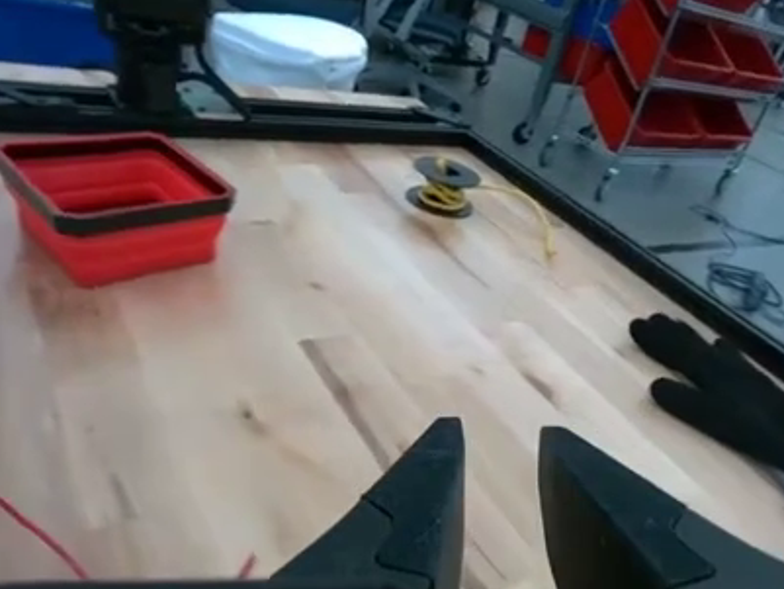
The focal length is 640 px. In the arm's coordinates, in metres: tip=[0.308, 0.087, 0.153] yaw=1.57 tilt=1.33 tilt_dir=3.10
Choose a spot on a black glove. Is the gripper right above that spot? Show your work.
Black glove: at (736, 406)
Where the gripper would land: below the image
Error right in the image ~ 0.221 m
Error up in the image ~ 0.250 m
Image right, in the arm's axes = (cos(yaw), sin(yaw)) = (cos(1.57), sin(1.57)) = (0.001, 1.000)
Image up, in the arm's axes = (-sin(yaw), cos(yaw)) = (-1.000, 0.001)
Move = error right * image right + error up * image up = 0.221 * (0.001, 1.000) + 0.250 * (-1.000, 0.001) = (-0.250, 0.221) m
Target = tip + move = (0.308, 0.087) + (-0.250, 0.221) = (0.058, 0.308) m
Distance to move = sqrt((-0.250)**2 + 0.221**2) = 0.334 m
Lined up (within 0.02 m)? 0.334 >= 0.02, so no
